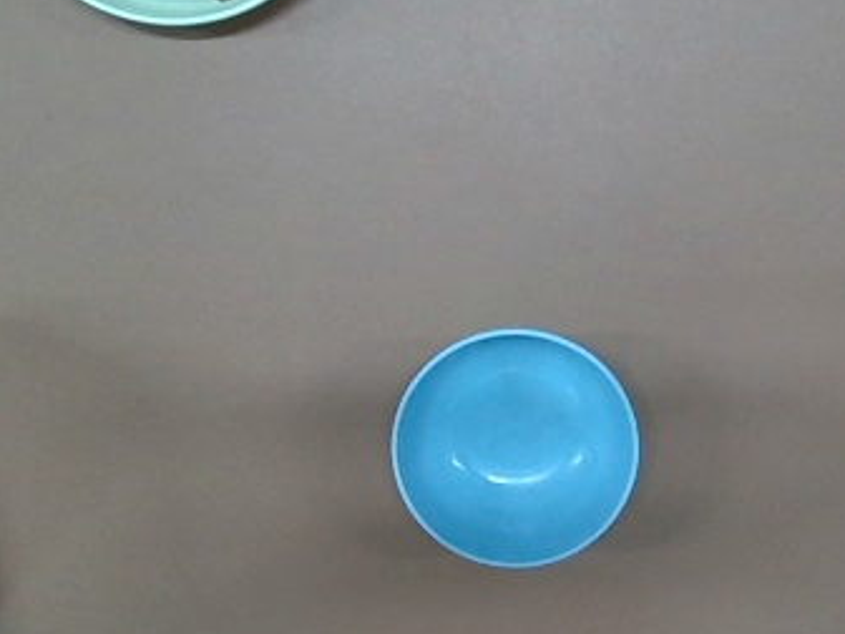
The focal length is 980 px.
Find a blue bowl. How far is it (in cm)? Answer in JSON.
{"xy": [514, 444], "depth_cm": 57.7}
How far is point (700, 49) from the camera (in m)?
0.535
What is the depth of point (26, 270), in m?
0.559
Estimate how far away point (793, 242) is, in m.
0.559
